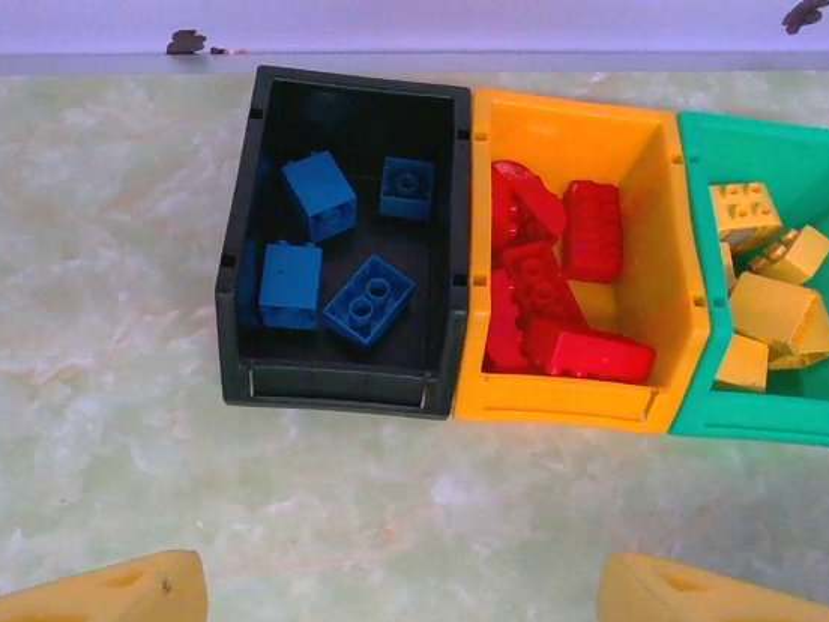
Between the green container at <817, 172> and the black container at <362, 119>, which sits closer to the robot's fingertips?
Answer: the black container
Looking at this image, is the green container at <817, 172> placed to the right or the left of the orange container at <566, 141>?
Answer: right
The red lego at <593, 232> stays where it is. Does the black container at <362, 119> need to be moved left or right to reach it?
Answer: right
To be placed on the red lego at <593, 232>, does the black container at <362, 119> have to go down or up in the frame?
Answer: down
